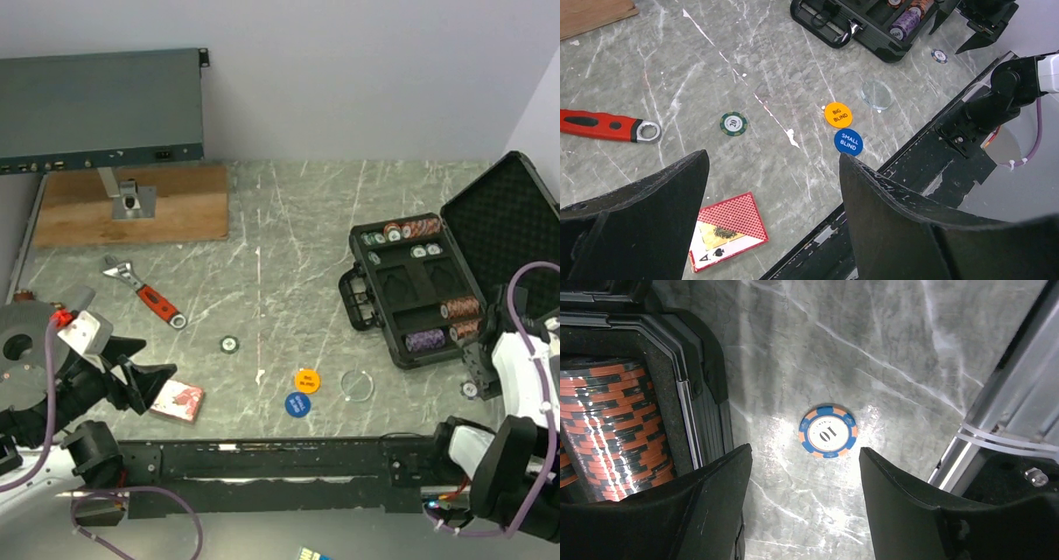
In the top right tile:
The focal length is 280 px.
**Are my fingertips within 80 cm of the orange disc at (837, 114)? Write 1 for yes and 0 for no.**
1

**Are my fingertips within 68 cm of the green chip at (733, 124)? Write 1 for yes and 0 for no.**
1

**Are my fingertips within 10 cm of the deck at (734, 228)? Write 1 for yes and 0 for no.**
0

